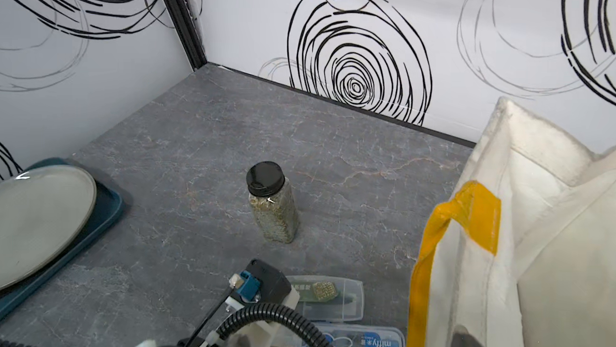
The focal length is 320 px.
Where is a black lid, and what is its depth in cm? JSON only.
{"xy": [263, 175], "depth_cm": 36.3}
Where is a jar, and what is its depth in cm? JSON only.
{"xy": [273, 205], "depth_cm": 37.1}
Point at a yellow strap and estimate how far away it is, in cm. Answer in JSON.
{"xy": [474, 207], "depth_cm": 20.0}
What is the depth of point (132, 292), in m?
0.391
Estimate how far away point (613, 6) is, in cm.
37.1
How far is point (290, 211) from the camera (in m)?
0.403
